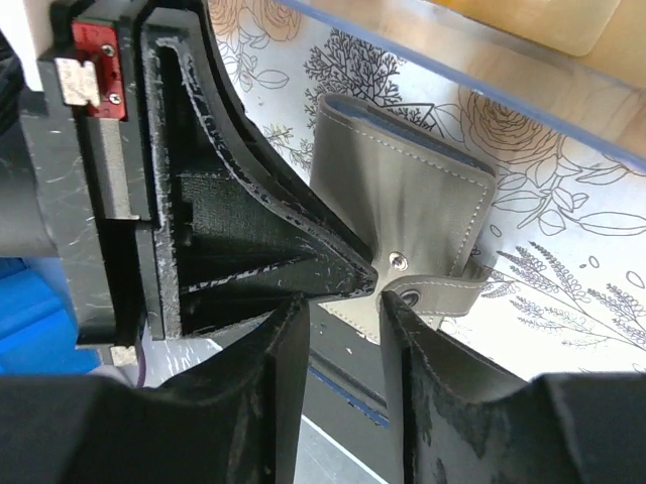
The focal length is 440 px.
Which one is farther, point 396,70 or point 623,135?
point 396,70

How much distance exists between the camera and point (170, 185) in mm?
118

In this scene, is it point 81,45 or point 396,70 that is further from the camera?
point 396,70

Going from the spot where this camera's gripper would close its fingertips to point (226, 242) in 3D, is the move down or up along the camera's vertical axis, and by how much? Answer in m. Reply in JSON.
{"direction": "up", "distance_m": 0.020}

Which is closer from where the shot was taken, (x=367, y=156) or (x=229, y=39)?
(x=367, y=156)

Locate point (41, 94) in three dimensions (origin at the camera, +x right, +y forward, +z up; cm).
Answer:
(-6.1, 9.8, 3.2)

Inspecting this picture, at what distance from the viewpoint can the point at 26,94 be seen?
98 millimetres

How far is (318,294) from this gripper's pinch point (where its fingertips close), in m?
0.024

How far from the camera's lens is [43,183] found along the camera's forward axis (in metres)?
0.105

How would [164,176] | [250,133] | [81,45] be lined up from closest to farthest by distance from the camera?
[81,45] → [164,176] → [250,133]

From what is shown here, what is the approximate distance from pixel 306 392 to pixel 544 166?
0.758 feet

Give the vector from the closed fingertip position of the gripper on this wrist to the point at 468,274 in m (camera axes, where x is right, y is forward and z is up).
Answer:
(0.052, 0.024, 0.007)

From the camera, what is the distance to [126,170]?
111 mm

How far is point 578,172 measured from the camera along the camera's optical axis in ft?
0.439

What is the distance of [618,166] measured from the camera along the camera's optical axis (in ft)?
0.412

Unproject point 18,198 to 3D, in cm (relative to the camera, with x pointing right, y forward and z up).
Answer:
(-7.9, 11.8, 1.1)

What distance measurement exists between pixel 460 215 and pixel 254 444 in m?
0.106

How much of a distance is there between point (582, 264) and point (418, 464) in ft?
0.319

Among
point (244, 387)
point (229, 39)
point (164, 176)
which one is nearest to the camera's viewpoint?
point (244, 387)

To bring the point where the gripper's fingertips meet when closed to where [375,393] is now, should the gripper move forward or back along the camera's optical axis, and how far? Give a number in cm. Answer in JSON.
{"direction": "forward", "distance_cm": 11.1}

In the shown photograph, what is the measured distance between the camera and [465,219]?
15.3 centimetres

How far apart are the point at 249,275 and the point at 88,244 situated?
0.177 ft

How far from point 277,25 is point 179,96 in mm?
97

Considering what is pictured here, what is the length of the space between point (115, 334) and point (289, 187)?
0.072 metres

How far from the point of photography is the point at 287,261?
0.515 ft

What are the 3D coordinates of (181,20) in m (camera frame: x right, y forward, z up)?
(-0.032, 0.101, 0.050)

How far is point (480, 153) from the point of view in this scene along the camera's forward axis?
15.2 cm
